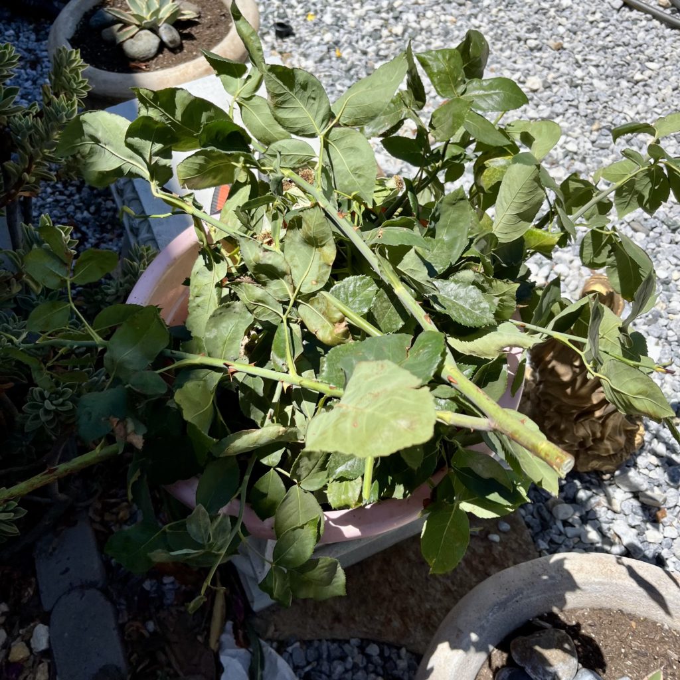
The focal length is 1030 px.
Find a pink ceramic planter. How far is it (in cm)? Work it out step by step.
Position in the image: (184, 491)
Opposite edges: (141, 276), (399, 526)
Size in the image = sqrt((399 - 141)^2 + (526 - 276)^2) = 359 px
Real size: about 32.4 cm
Depth = focal length * real size / size in the image = 1030 * 32.4 / 359 = 93.0 cm
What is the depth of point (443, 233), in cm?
88.4
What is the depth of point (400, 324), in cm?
84.4
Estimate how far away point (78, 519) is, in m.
1.255
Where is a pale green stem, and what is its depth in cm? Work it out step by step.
Position in the image: (449, 368)
Opposite edges: (287, 170), (563, 475)
Size in the image = sqrt((563 - 287)^2 + (475 - 170)^2) = 411 px
Real size: about 28.6 cm
Depth = focal length * real size / size in the image = 1030 * 28.6 / 411 = 71.7 cm
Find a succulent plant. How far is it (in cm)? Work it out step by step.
Position in the image: (48, 410)
Opposite edges: (22, 421), (74, 398)
Size in the image = sqrt((74 - 22)^2 + (421 - 398)^2) = 57 px
Real size: about 5.6 cm
Depth = focal length * real size / size in the image = 1030 * 5.6 / 57 = 101.2 cm
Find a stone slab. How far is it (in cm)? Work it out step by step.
Position in the image: (400, 592)
Opposite edges: (263, 637), (533, 543)
Size in the image = sqrt((533 - 263)^2 + (637 - 543)^2) = 286 px
Real size: about 34.2 cm
Depth = focal length * real size / size in the image = 1030 * 34.2 / 286 = 123.2 cm
